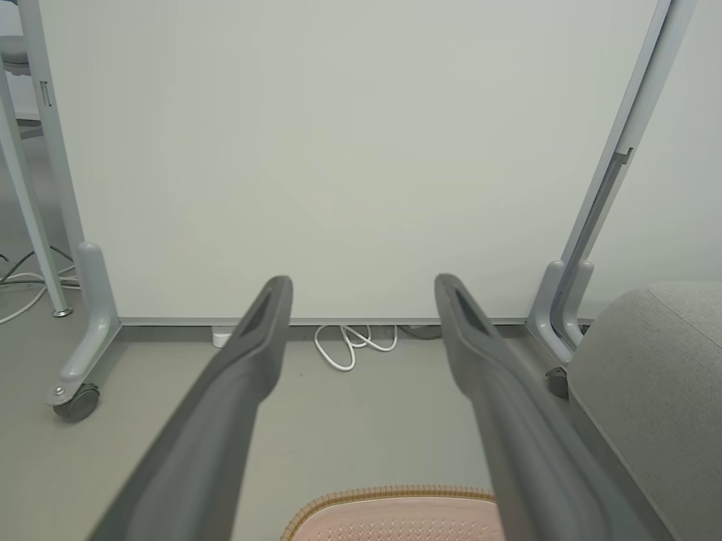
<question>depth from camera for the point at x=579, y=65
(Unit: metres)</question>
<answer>About 0.605 m</answer>
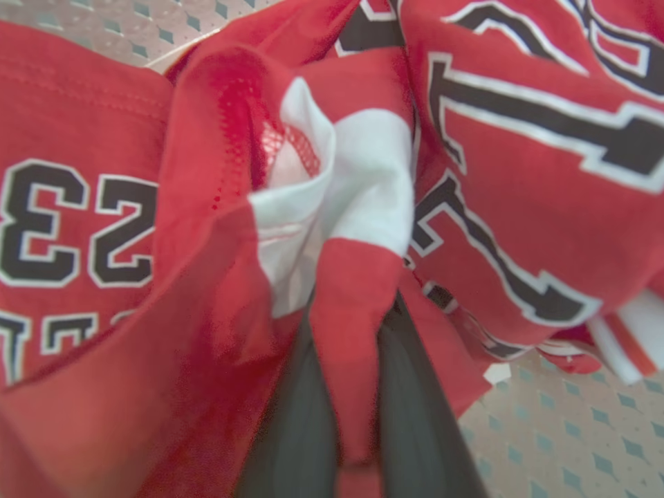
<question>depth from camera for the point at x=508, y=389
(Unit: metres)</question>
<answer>About 0.149 m</answer>
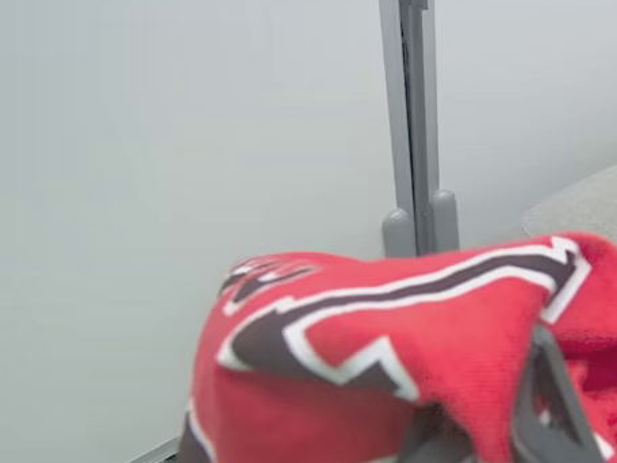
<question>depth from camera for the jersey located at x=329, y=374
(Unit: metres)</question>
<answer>About 0.084 m</answer>
